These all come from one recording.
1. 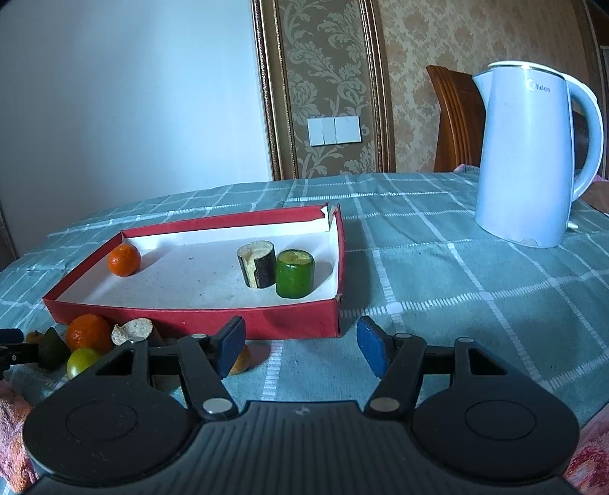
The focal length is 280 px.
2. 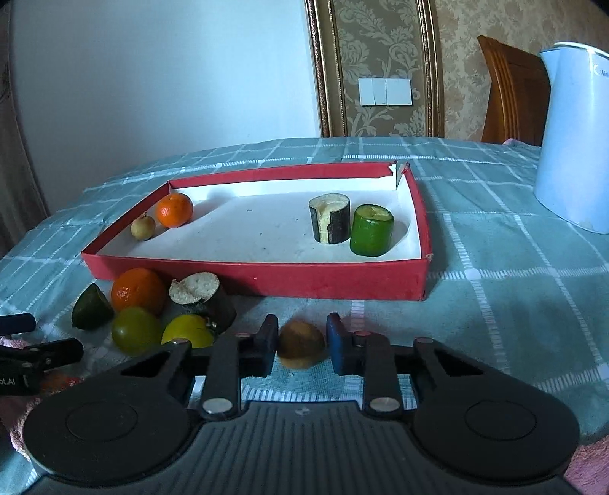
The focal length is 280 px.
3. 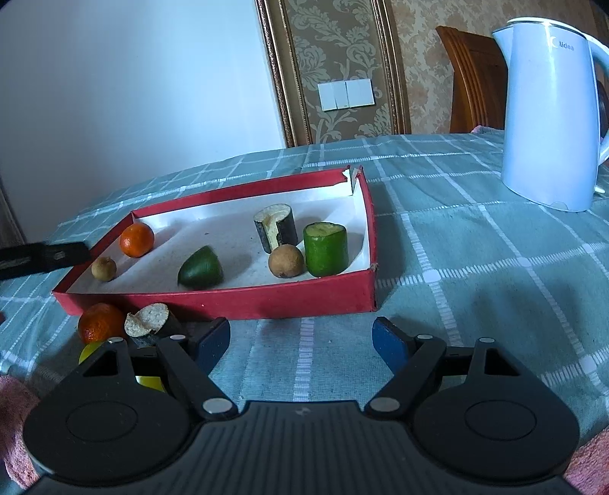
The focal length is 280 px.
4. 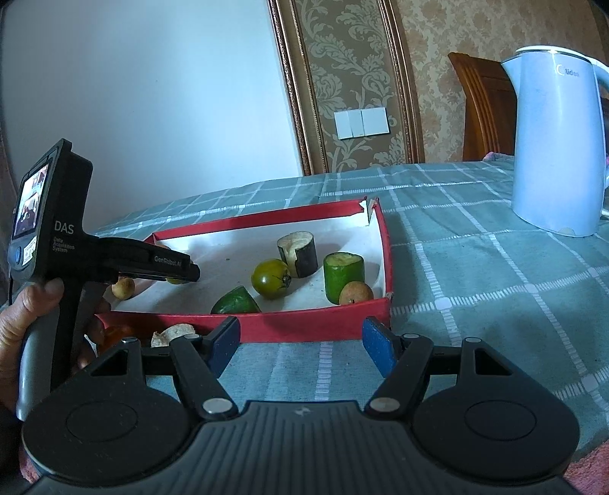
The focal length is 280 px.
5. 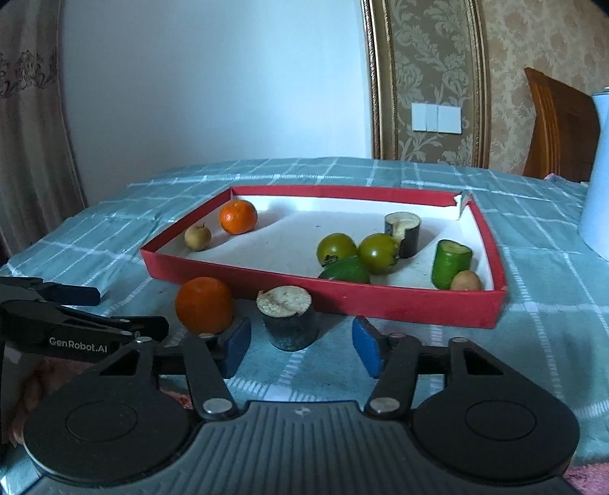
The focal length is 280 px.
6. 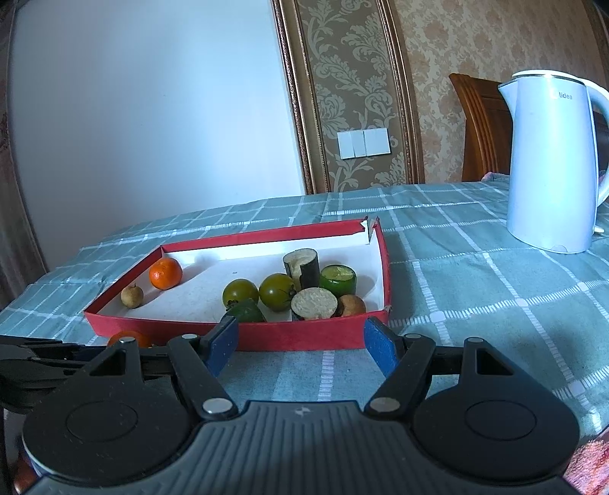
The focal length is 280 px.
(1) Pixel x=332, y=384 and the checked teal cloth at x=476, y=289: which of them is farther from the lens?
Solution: the checked teal cloth at x=476, y=289
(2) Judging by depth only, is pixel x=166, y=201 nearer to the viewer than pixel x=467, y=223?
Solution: no
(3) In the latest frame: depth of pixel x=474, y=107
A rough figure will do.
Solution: approx. 81 cm
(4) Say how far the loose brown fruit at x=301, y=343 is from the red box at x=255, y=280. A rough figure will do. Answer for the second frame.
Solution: approx. 7 cm
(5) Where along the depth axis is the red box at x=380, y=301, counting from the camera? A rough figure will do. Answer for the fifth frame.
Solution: approx. 18 cm
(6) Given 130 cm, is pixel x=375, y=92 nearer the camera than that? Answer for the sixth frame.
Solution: yes
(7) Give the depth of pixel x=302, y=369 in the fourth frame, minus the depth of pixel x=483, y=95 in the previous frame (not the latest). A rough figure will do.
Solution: -52 cm
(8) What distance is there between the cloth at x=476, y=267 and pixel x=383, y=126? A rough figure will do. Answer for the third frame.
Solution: approx. 80 cm
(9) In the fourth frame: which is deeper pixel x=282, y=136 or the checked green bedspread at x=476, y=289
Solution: pixel x=282, y=136
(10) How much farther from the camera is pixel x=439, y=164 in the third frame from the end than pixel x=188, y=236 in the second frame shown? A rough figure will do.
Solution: 29 cm
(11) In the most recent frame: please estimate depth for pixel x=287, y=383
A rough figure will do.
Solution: approx. 19 cm
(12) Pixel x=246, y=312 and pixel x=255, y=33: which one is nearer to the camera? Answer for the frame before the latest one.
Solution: pixel x=246, y=312
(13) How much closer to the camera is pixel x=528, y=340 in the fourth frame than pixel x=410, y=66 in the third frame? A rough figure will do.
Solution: 66 cm
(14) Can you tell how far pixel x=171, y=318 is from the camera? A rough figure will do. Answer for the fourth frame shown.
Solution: approx. 20 cm
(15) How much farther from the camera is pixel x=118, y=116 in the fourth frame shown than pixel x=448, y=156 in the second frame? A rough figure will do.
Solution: 35 cm
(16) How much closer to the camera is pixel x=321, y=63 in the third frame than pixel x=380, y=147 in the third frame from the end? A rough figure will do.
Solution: 15 cm
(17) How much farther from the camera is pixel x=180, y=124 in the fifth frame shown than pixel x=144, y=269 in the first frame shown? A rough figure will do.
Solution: 58 cm
